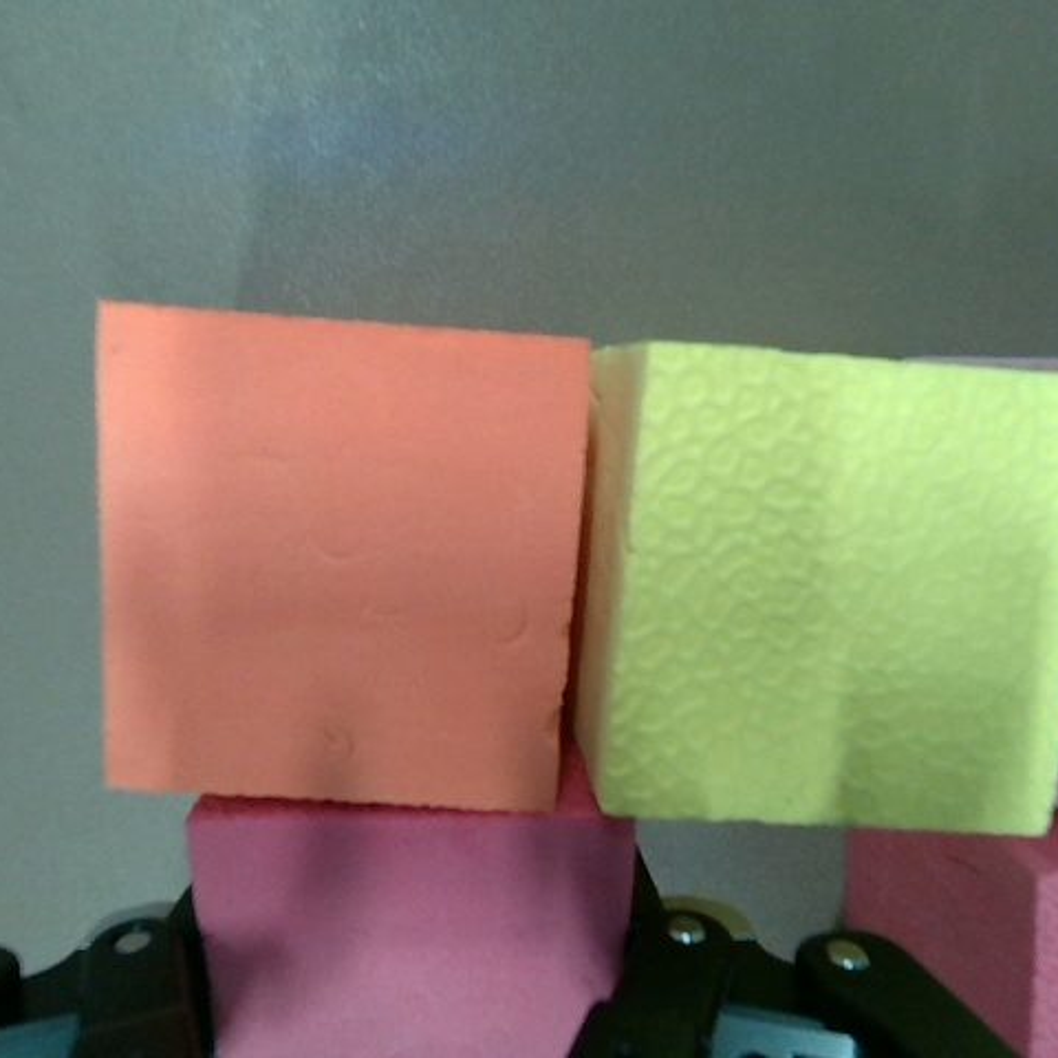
1. To drag the orange block at (342, 501) away from the centre of the photo, which way should it be pulled, right or left?
(A) right (B) left
B
2. For a person standing where the camera is and facing the same way, which hand, left or right, is nearer to the orange block at (342, 501)?
(A) left (B) right
A
3. Pushing the pink block at (366, 931) rightward: does that bring it nearer the image centre?
(A) yes (B) no
A
